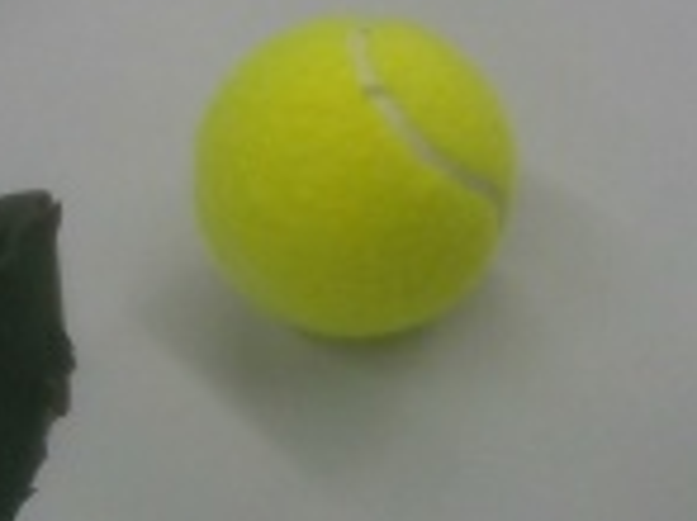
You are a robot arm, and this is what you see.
Operator: How far away from the viewer does the ball at (357, 177) sit? A rough figure will do.
Robot: 187 millimeters
Operator: So how far away from us is the spot at pixel (87, 234) in this picture? A rough figure will do.
Robot: 253 millimeters
Operator: What depth would a depth sensor at the camera report for the spot at pixel (253, 324)? A rough figure will do.
Robot: 234 millimeters
